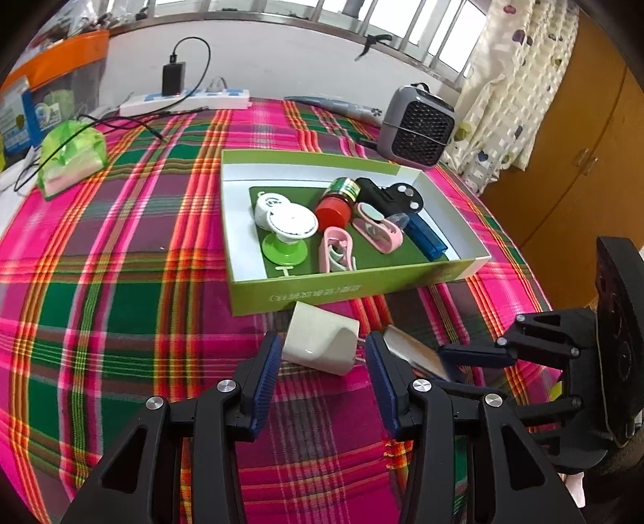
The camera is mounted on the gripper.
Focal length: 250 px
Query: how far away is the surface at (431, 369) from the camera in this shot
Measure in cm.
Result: 14.4
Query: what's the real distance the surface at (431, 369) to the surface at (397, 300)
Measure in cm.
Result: 6.3
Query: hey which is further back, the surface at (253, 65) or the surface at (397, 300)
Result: surface at (253, 65)
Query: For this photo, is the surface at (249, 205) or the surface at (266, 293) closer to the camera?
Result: surface at (266, 293)
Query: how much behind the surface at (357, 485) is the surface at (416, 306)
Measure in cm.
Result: 9.0
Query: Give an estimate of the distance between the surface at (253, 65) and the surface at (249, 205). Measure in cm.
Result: 52.5
